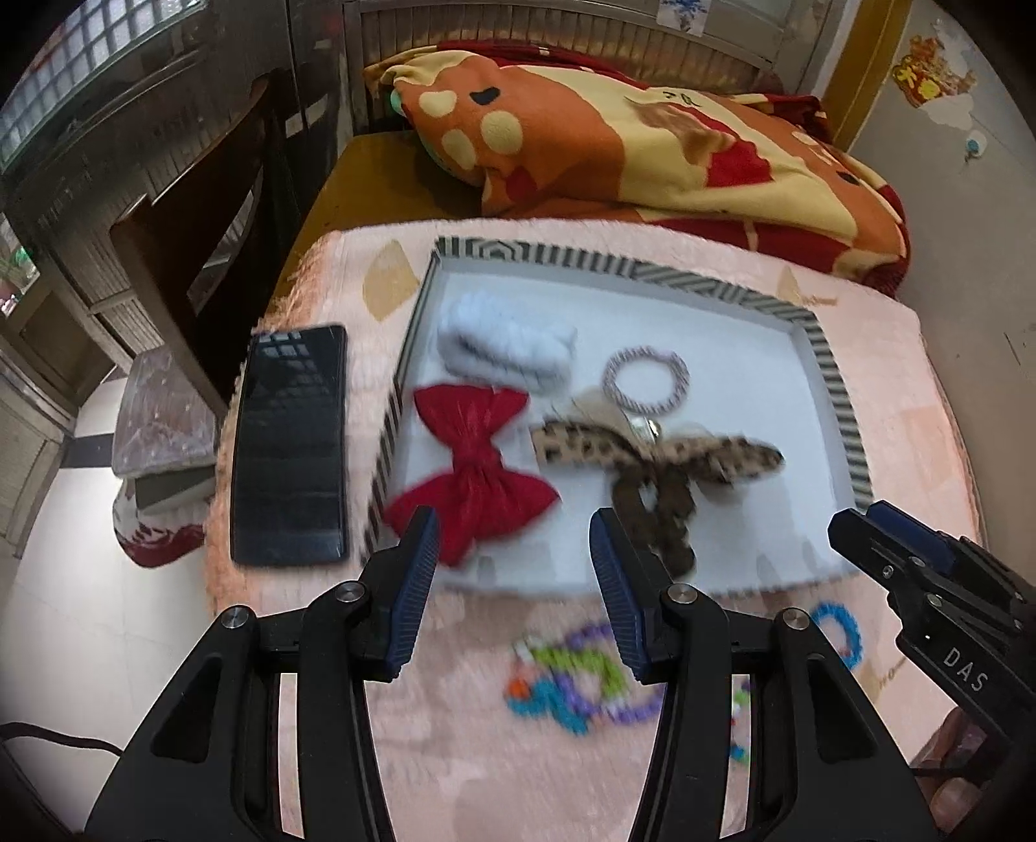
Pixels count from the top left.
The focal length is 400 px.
**Question:** If a sheet were pulled sideways across the picture so it covered the black phone before the fluffy pale-blue scrunchie at pixel <509, 350>, which side would it come from, right or left?
A) right
B) left
**Answer:** B

**Question:** If the fluffy pale-blue scrunchie at pixel <509, 350> were shoved straight toward the black phone, which way would it slide in the camera's view, right or left?
A) left
B) right
**Answer:** A

**Question:** If the camera had to dodge the tray at pixel <836, 389>, which way should it dodge, right or left?
A) right
B) left
**Answer:** B

**Question:** Scanning sideways across the image, starting from which edge, right or left, would the tray at pixel <836, 389> turn up later?
A) right
B) left
**Answer:** B

